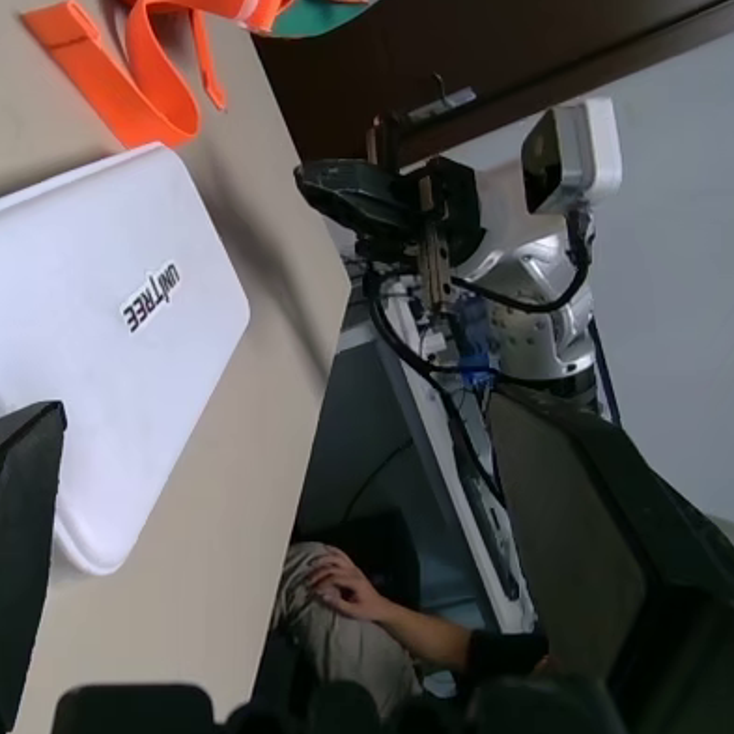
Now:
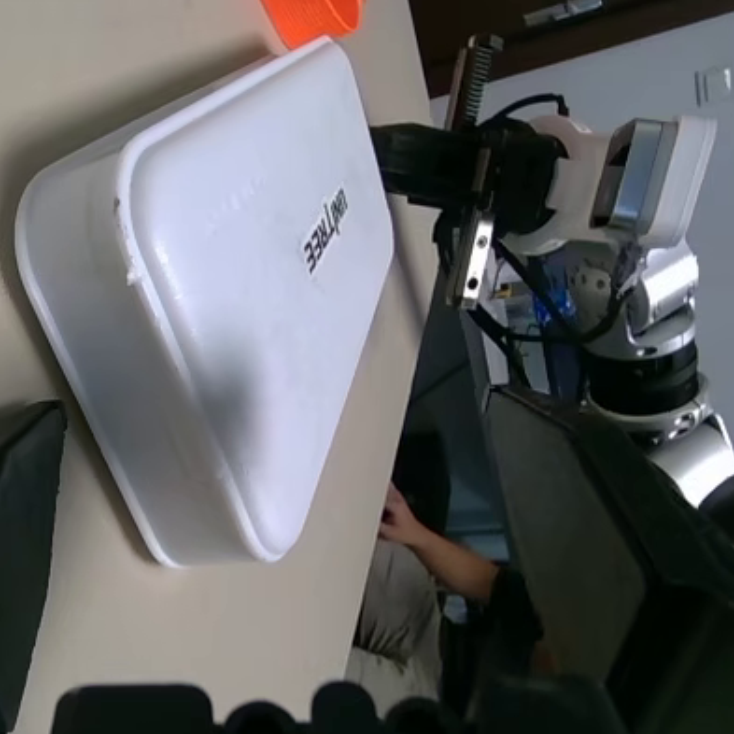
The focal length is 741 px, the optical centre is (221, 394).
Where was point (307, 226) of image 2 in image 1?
[127, 294]
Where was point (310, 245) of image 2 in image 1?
[132, 309]
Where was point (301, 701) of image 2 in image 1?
out of view
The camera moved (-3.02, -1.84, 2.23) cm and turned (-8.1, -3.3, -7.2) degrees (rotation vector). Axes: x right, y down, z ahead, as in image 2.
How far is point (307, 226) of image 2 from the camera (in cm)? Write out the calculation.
Match in image 1: (127, 294)
Lens distortion: small
With the camera's turn undone = (127, 294) rotated by (8.1, 3.3, 7.2) degrees = (188, 177)
Shift in x = 188 - 307 = -119 px
Pixels from centre = 188 - 221 = -33 px
Depth = (focal length × move right - pixels from centre × move ahead) / shift = (741 × (-3.02) - (-33) × 2.23) / (-119) = (-2237.82 - (-73.59)) / (-119) = -2164.23 / (-119) = 18.2 cm
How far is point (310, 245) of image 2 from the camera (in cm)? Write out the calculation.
Match in image 1: (132, 309)
Lens distortion: small
With the camera's turn undone = (132, 309) rotated by (8.1, 3.3, 7.2) degrees = (191, 193)
Shift in x = 191 - 310 = -119 px
Pixels from centre = 191 - 221 = -30 px
Depth = (focal length × move right - pixels from centre × move ahead) / shift = (741 × (-3.02) - (-30) × 2.23) / (-119) = (-2237.82 - (-66.9)) / (-119) = -2170.92 / (-119) = 18.2 cm
